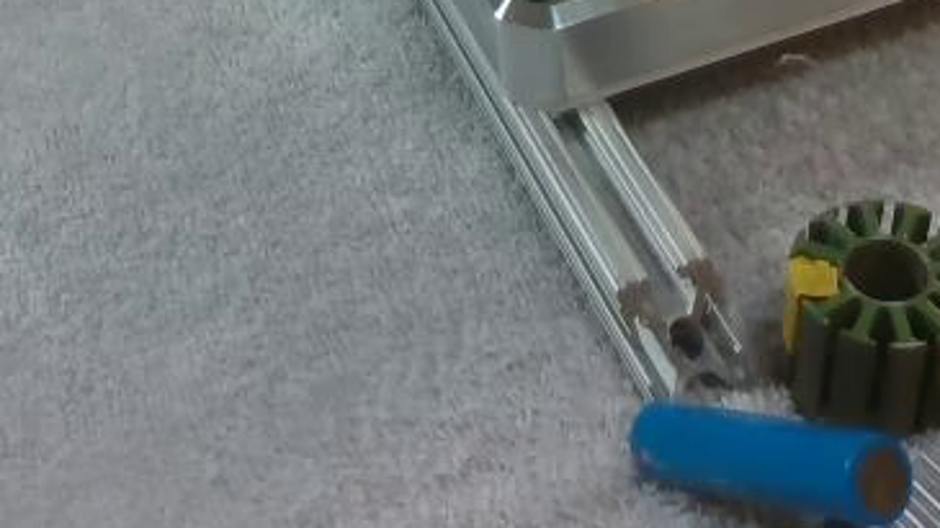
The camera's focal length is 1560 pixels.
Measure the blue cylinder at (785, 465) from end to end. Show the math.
True size ≈ 6.0 cm
Opposite edges: (632, 442), (910, 485)
Size in pixels = sqrt((910 - 632)^2 + (485 - 442)^2) = 281 px
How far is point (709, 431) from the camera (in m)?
0.321
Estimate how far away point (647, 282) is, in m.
0.355
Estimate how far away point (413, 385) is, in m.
0.368
